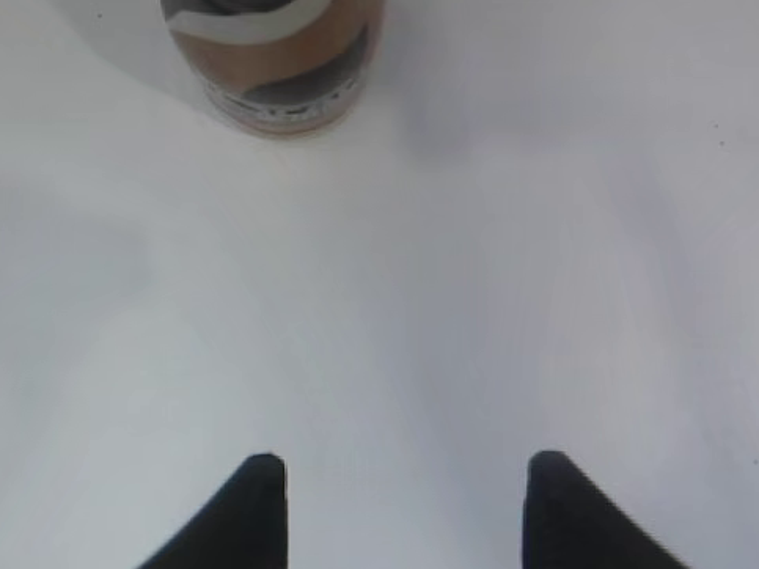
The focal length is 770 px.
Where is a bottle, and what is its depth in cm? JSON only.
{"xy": [277, 30], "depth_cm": 17.6}
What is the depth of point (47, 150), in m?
0.273
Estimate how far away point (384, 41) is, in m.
0.283
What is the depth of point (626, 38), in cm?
29.0
